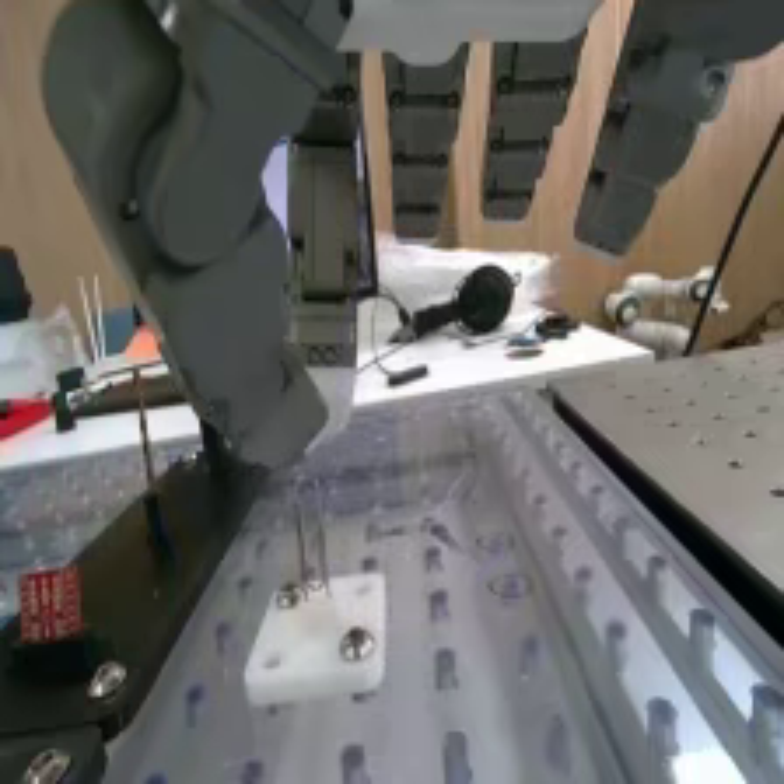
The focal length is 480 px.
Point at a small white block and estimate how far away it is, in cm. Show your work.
Pixel: (295, 656)
Edges: (315, 596), (315, 698)
Apparent size = 698 - 596 = 102 px
True size ~ 3.0 cm
Distance = focal length * true size / apparent size = 480 * 3.0 / 102 = 14.1 cm
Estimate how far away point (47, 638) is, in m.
0.155
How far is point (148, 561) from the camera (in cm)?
20.3
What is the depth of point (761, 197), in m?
2.596
